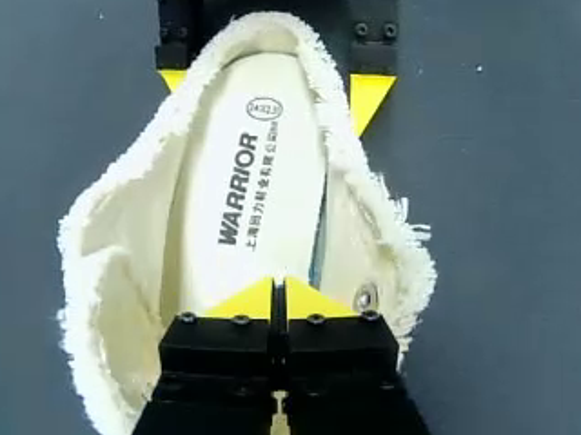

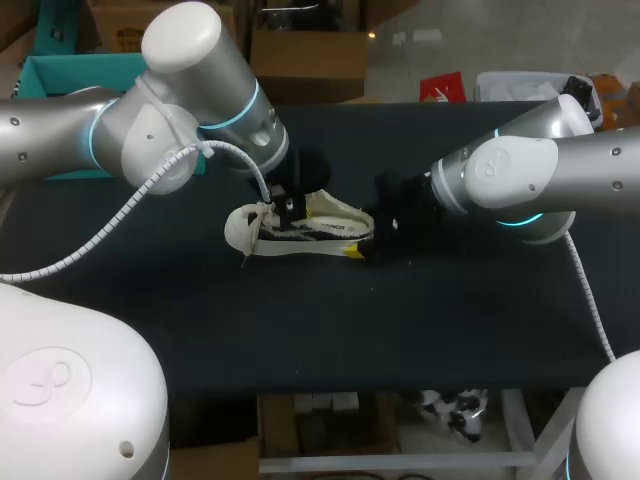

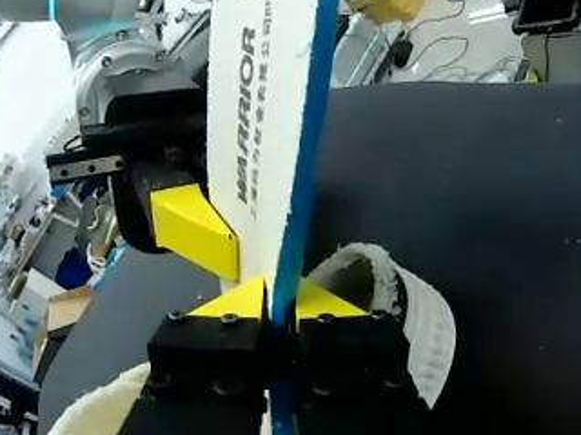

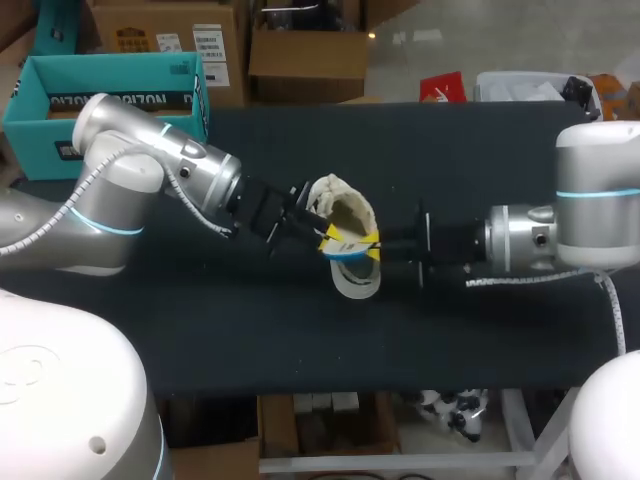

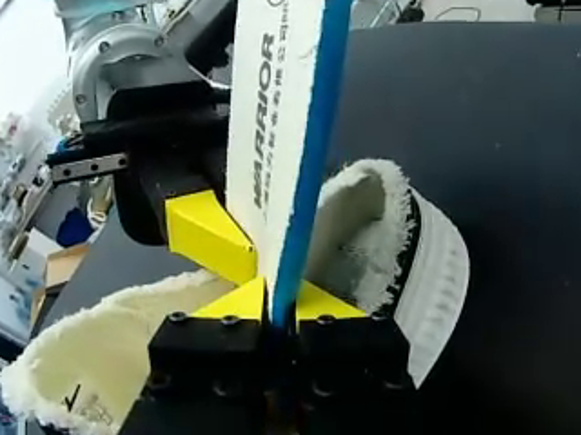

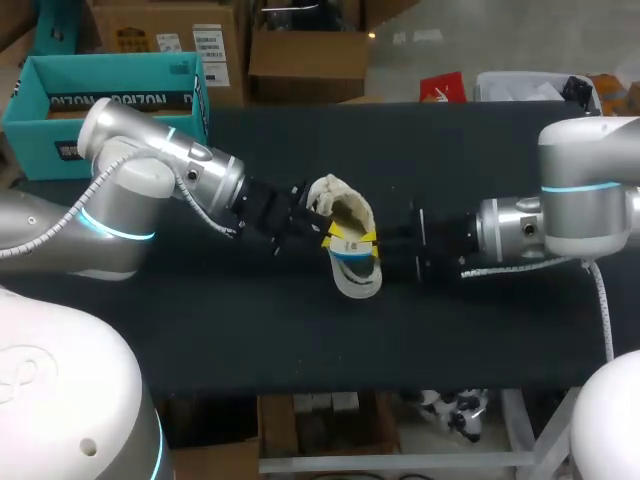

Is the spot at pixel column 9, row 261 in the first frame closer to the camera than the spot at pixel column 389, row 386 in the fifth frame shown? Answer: No
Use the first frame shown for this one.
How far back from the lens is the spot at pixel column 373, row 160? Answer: 7.3 inches
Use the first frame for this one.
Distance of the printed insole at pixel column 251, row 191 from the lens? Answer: 6.2 inches
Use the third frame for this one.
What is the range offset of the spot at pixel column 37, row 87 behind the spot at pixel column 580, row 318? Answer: 138.8 inches
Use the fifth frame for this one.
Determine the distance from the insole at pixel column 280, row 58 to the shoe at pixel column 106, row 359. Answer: 4.4 inches
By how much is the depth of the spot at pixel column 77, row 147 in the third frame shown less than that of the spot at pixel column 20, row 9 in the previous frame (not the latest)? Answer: 117.3 inches
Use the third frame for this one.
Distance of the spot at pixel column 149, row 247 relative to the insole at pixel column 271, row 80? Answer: 7.0 inches
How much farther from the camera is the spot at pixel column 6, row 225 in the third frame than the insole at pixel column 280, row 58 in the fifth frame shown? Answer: 149.3 inches
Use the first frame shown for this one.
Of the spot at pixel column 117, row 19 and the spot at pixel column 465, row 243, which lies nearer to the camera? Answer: The spot at pixel column 465, row 243
